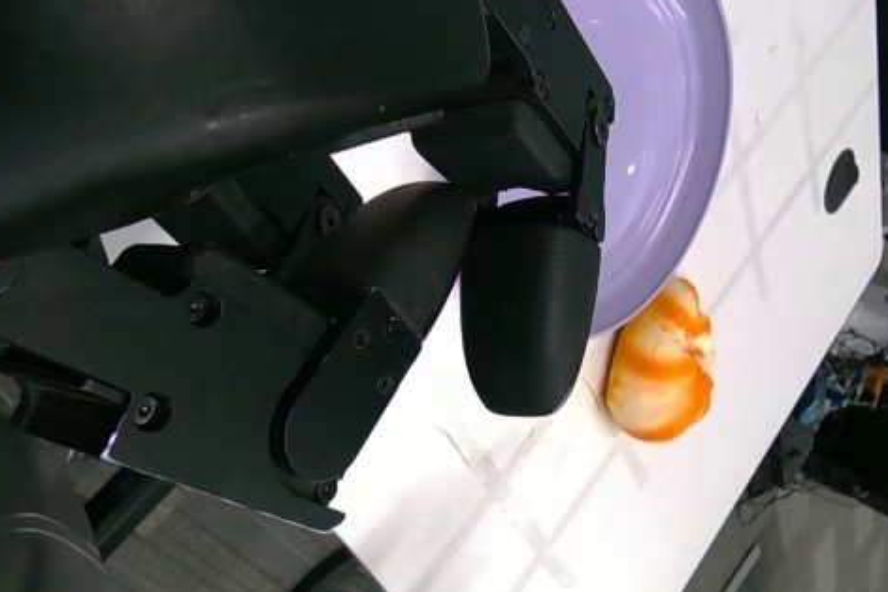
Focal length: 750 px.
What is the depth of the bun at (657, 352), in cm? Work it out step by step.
True size ≈ 9.7 cm
Edge pixels: (657, 293), (657, 442)
Size in pixels = 442 − 293 = 149 px
Depth = focal length × true size ÷ size in pixels = 750 × 9.7 ÷ 149 = 48.8 cm
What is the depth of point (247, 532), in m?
1.29
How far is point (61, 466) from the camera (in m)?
0.52
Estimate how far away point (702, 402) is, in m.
0.50
